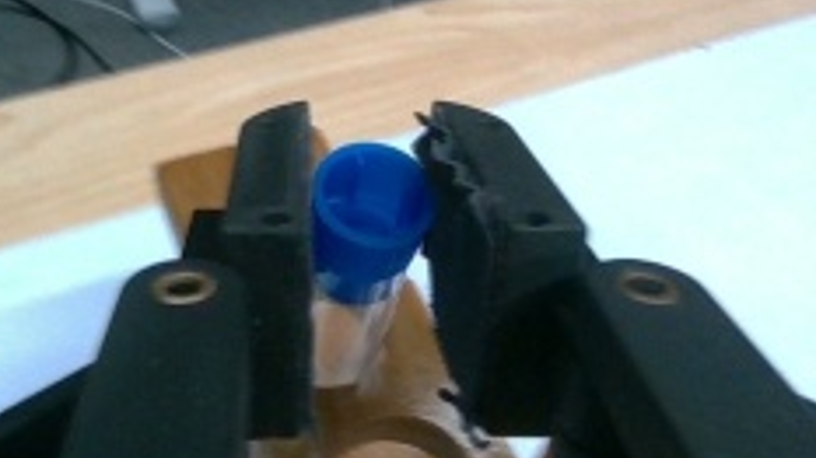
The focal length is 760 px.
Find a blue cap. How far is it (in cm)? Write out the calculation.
Position in the image: (372, 197)
Opposite edges: (372, 145), (372, 298)
Apparent size = 298 - 145 = 153 px
Real size ~ 1.9 cm
Distance = focal length * real size / apparent size = 760 * 1.9 / 153 = 9.4 cm
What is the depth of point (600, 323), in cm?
6.7
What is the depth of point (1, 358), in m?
0.216
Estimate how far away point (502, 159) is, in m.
0.087
